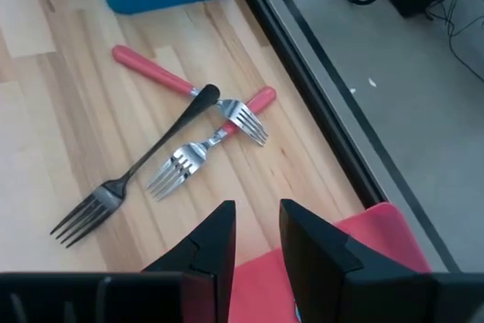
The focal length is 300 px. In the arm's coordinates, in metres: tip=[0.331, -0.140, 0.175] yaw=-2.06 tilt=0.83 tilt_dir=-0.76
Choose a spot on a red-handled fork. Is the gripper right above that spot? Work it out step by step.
Red-handled fork: pixel (236, 111)
Where the gripper would land: (187, 261)
Offset right in the picture ≈ 0.038 m
Offset up in the picture ≈ 0.152 m
Picture right, in the arm's axes = (cos(yaw), sin(yaw)) = (cos(-2.06), sin(-2.06)) = (-0.470, -0.883)
Picture up, in the arm's axes = (-sin(yaw), cos(yaw)) = (0.883, -0.470)
Move = offset right × picture right + offset up × picture up = 0.038 × (-0.470, -0.883) + 0.152 × (0.883, -0.470) = (0.116, -0.105) m
New position = tip + move = (0.331, -0.140) + (0.116, -0.105) = (0.447, -0.245) m
Length of the move = √(0.116² + (-0.105)²) = 0.156 m
Lined up (within 0.02 m)? 0.156 ≥ 0.02, so no
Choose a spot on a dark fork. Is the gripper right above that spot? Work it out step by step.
Dark fork: pixel (97, 207)
Where the gripper would land: (187, 261)
Offset right in the picture ≈ -0.083 m
Offset up in the picture ≈ 0.041 m
Picture right, in the arm's axes = (cos(yaw), sin(yaw)) = (cos(-2.06), sin(-2.06)) = (-0.470, -0.883)
Picture up, in the arm's axes = (-sin(yaw), cos(yaw)) = (0.883, -0.470)
Move = offset right × picture right + offset up × picture up = -0.083 × (-0.470, -0.883) + 0.041 × (0.883, -0.470) = (0.075, 0.054) m
New position = tip + move = (0.331, -0.140) + (0.075, 0.054) = (0.406, -0.086) m
Length of the move = √(0.075² + 0.054²) = 0.092 m
Lined up (within 0.02 m)? 0.092 ≥ 0.02, so no
